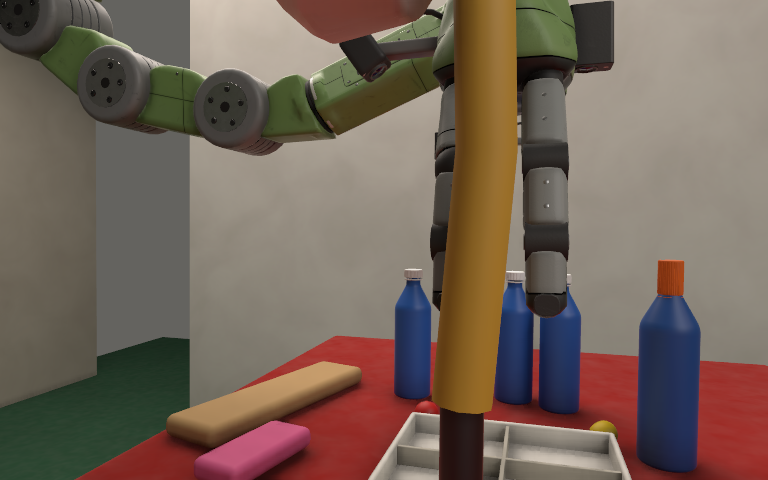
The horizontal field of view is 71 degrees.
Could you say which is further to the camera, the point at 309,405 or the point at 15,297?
the point at 15,297

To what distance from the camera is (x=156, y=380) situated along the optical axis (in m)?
3.470

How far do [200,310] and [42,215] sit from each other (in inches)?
54.73

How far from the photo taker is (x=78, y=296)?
3424 mm

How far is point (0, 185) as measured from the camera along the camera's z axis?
2910 millimetres

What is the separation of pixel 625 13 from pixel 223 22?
1.686m

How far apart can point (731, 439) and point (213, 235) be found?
222.6 centimetres

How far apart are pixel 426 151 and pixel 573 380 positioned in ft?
5.303

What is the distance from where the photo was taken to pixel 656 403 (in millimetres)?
541

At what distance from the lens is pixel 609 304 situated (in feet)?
6.717

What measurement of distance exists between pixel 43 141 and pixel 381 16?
3.601 meters

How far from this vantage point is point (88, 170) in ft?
11.426

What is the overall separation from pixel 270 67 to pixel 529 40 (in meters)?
2.329

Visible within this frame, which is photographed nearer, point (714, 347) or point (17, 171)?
point (714, 347)

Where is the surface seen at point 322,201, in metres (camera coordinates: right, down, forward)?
(-0.266, -0.167, 2.345)

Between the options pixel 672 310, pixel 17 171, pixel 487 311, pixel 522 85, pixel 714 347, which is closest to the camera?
pixel 487 311

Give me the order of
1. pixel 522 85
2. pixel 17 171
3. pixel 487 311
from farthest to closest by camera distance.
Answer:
pixel 17 171
pixel 522 85
pixel 487 311

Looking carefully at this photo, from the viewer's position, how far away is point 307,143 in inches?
92.81

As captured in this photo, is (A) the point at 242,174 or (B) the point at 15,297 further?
(B) the point at 15,297

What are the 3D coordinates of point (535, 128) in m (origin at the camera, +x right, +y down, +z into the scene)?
(0.063, -0.046, 0.226)

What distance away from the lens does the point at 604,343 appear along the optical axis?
6.743 feet

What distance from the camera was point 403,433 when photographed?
0.569 m

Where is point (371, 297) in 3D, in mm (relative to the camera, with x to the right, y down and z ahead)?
(-53, 244, 2297)
